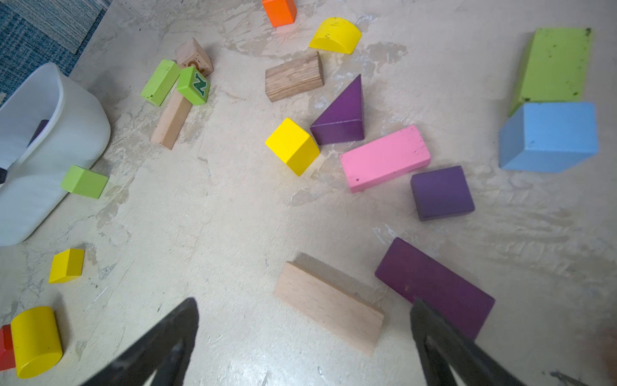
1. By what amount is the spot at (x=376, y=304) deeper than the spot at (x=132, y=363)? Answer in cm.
9.3 centimetres
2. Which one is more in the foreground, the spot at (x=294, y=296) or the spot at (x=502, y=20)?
the spot at (x=294, y=296)
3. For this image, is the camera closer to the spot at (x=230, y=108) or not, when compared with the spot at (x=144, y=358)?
no
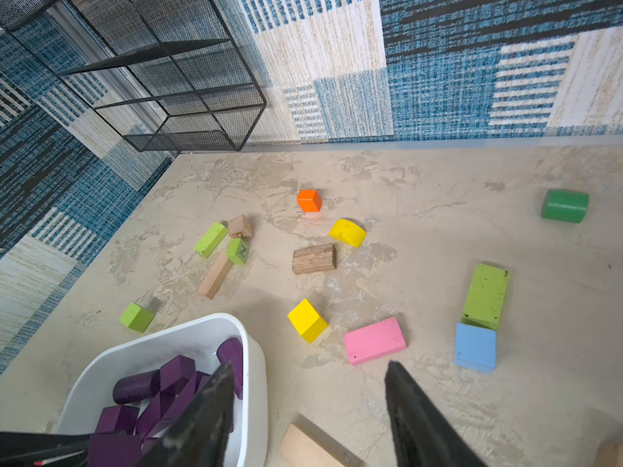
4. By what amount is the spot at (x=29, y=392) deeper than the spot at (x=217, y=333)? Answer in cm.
10.7 centimetres
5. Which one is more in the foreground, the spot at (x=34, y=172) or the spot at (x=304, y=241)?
the spot at (x=304, y=241)
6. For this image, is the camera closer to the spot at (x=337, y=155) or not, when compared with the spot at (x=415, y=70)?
no
